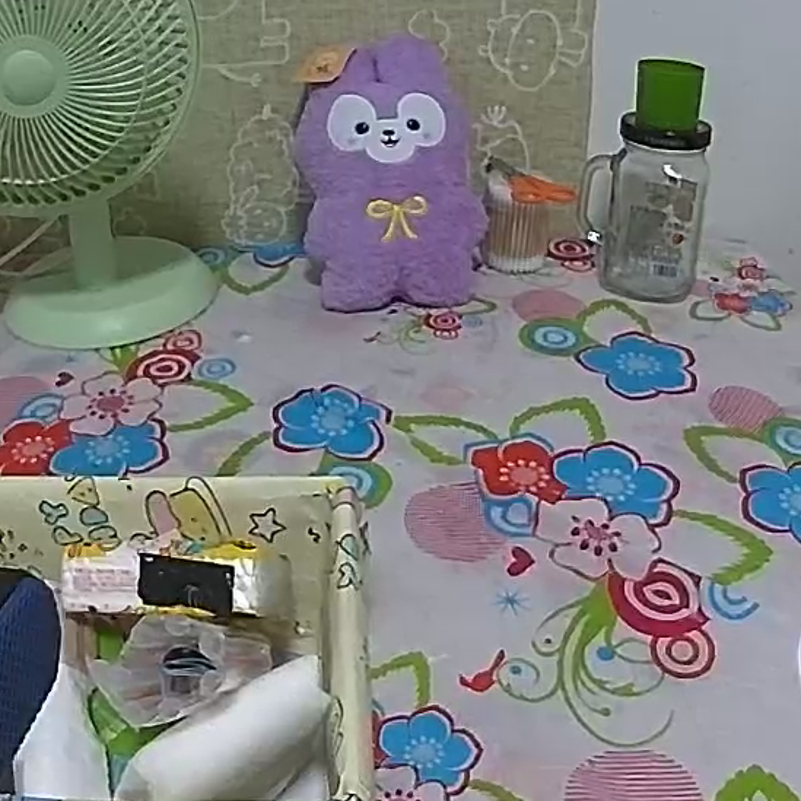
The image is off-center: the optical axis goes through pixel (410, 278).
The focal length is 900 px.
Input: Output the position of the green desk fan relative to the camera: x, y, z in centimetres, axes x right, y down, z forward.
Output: (-23.2, -12.3, 50.6)
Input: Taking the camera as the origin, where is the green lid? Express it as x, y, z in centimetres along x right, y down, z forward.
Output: (18.5, -16.7, 64.0)
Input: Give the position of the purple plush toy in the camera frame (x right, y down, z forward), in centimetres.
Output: (-2.6, -10.4, 66.3)
